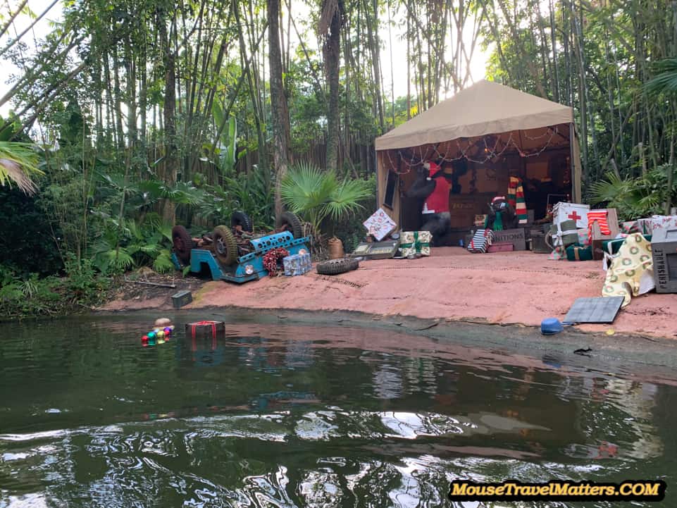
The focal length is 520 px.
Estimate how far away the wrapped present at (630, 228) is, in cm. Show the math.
Opposite edges: (621, 230), (641, 229)
Real size ≈ 29.8 cm
Size in the image = √((641 - 621)² + (230 - 229)²) = 20 px
Depth = focal length · real size / size in the image = 520 · 29.8 / 20 = 774.8 cm
